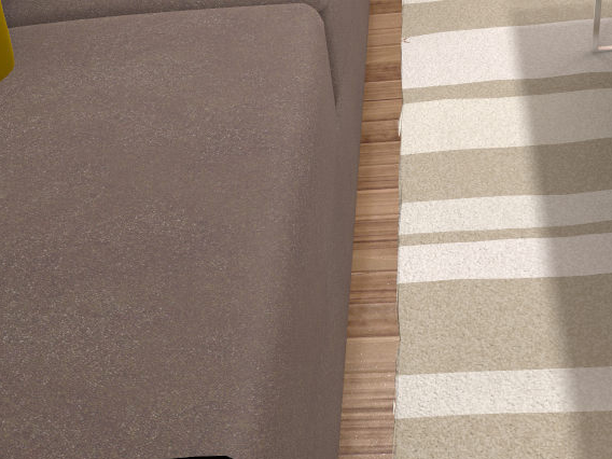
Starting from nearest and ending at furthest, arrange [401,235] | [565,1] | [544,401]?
[544,401] → [401,235] → [565,1]

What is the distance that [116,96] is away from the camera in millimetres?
1326

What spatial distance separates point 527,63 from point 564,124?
28cm

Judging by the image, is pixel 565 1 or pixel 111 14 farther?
pixel 565 1

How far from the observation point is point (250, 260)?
1.06m

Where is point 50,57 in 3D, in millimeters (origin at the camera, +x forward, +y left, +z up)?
(1456, 384, 257)

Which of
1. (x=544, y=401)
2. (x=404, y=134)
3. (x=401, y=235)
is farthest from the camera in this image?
(x=404, y=134)

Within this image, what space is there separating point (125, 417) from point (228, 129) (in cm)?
47

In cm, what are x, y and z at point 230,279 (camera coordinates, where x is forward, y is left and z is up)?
(103, 8, -5)

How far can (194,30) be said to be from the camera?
1477mm

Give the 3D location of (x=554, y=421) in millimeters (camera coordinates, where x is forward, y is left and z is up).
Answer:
(1493, -393, -304)

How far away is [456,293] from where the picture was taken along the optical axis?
5.74ft

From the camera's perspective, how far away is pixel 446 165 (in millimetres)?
2049

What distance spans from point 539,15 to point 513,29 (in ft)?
0.30

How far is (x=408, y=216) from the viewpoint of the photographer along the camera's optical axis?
1939 millimetres

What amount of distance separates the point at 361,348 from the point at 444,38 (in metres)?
1.08

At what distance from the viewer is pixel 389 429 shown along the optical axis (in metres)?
1.54

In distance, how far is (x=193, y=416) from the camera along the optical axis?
2.94 feet

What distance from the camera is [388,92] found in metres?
2.31

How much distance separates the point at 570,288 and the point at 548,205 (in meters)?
0.24

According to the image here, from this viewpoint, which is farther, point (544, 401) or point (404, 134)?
point (404, 134)

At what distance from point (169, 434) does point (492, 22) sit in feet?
6.11

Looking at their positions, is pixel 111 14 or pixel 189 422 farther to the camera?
pixel 111 14
